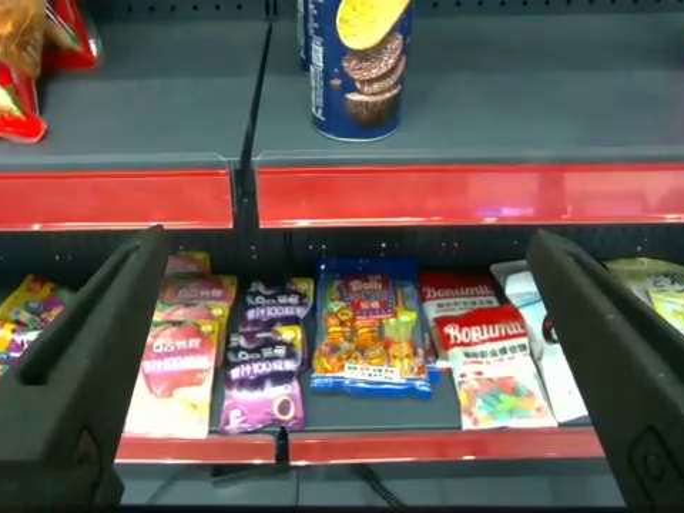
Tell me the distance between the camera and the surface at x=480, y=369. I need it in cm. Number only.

64.1

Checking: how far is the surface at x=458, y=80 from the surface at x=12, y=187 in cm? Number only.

35.6

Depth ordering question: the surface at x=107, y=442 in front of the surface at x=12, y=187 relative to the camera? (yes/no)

yes

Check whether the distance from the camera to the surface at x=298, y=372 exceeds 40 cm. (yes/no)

yes

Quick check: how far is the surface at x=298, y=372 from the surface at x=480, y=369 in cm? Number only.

24.9

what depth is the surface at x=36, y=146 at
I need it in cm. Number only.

32.3

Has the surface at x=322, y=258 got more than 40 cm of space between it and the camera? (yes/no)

yes

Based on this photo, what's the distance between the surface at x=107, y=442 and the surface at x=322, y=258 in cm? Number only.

68.4

